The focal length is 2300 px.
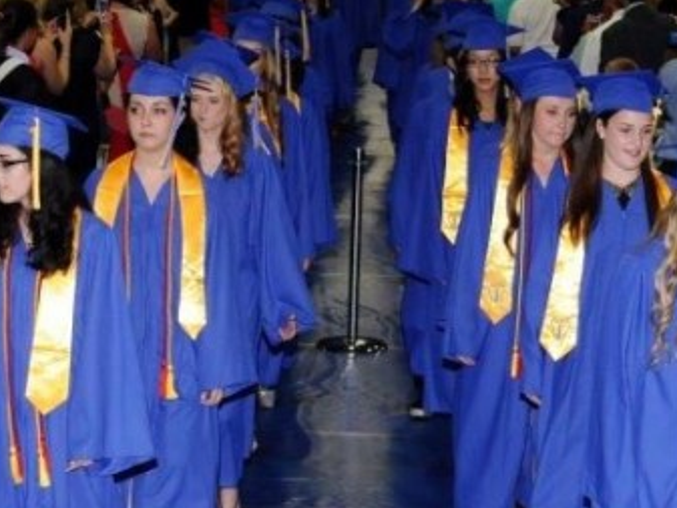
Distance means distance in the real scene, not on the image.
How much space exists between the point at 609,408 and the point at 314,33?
36.9ft

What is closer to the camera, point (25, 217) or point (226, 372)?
point (25, 217)

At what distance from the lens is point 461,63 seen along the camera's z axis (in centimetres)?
951

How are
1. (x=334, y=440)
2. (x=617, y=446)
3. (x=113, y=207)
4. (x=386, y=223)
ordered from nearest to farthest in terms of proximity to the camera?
(x=617, y=446) → (x=113, y=207) → (x=334, y=440) → (x=386, y=223)

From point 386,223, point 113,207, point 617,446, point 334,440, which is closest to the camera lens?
point 617,446

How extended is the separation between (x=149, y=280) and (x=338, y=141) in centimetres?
1180

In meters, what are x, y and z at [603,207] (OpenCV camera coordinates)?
(0.87, -0.15, 7.56)

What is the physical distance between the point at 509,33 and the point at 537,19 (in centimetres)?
456

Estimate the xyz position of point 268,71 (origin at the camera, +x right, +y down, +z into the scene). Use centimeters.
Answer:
(-32, -82, 1038)

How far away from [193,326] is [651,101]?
173 cm

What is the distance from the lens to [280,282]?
8.61 m

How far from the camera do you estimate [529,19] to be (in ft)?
47.7

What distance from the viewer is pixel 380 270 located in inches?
564

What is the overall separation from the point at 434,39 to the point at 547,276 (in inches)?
190

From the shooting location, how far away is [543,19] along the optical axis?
571 inches

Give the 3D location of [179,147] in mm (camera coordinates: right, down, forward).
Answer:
(-594, -399, 8619)

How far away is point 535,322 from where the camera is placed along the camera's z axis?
7854mm

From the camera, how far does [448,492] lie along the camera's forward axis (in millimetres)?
9560

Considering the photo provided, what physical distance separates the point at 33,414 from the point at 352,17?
14.4m

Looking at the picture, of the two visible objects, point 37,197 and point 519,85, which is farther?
point 519,85

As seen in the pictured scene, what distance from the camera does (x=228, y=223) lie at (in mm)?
8062

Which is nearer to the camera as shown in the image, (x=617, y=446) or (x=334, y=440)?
(x=617, y=446)

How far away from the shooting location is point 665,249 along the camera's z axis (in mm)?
6267
